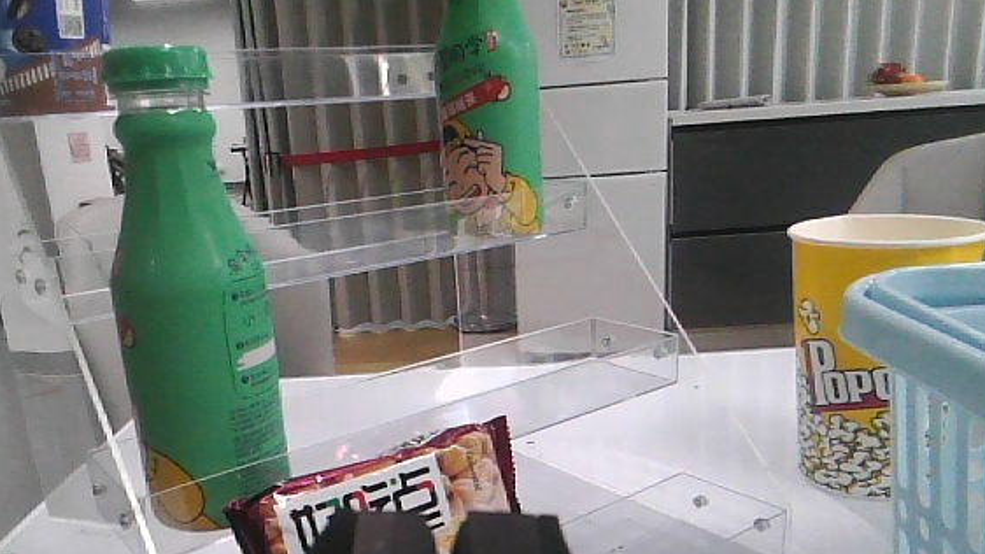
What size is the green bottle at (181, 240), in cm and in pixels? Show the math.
True span ≈ 19.8 cm
Edges: (152, 47), (224, 526)
Apparent span = √((224 - 152)² + (526 - 47)²) = 484 px
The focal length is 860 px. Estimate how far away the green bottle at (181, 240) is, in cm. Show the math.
Distance from the camera = focal length × true span / apparent span = 860 × 19.8 / 484 = 35.2 cm
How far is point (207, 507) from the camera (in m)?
0.38
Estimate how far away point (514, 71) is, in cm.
51.6
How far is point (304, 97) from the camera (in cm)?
51.8
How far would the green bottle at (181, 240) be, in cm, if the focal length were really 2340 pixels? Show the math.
Distance from the camera = focal length × true span / apparent span = 2340 × 19.8 / 484 = 95.7 cm
